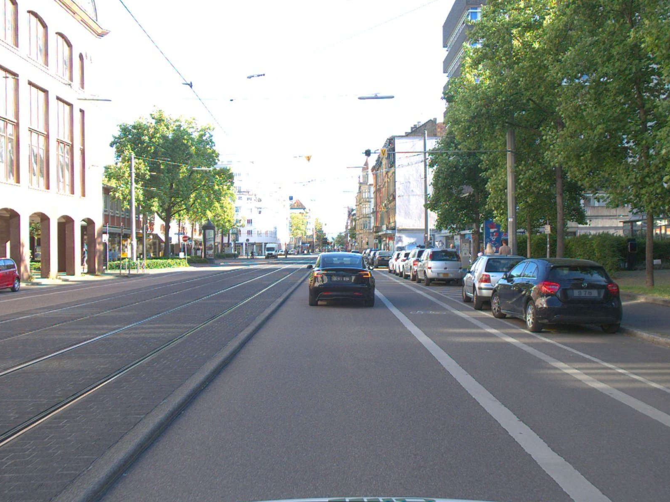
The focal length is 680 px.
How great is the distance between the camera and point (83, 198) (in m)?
44.9

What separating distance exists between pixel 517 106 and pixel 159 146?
160 feet

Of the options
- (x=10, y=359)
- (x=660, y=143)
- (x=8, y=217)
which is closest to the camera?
(x=10, y=359)

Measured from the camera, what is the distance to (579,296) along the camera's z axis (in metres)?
13.1

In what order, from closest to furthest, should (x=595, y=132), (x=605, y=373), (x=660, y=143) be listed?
(x=605, y=373), (x=660, y=143), (x=595, y=132)

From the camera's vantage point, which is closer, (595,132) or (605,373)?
(605,373)

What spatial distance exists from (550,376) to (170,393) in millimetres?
4815

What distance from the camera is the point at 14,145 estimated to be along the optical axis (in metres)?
35.4

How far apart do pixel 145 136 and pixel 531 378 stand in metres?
64.7

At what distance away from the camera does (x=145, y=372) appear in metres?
8.57

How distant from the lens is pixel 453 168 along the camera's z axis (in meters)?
43.7

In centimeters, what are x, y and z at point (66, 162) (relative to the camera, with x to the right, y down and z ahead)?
(-1667, -528, 4230)

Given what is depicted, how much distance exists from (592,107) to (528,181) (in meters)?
8.70

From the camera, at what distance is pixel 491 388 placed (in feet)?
26.2

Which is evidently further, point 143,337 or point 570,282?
point 570,282

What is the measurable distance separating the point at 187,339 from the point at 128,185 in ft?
192

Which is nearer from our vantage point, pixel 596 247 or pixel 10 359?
pixel 10 359

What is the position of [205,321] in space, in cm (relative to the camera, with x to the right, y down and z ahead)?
(-279, 146, 1468)

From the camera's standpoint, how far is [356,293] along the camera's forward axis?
17813 millimetres

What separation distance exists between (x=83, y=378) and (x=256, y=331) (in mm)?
4692

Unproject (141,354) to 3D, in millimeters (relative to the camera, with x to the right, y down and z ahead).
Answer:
(-2916, 1499, 10271)

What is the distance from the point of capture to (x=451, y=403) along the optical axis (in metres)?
7.12

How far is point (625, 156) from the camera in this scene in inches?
868
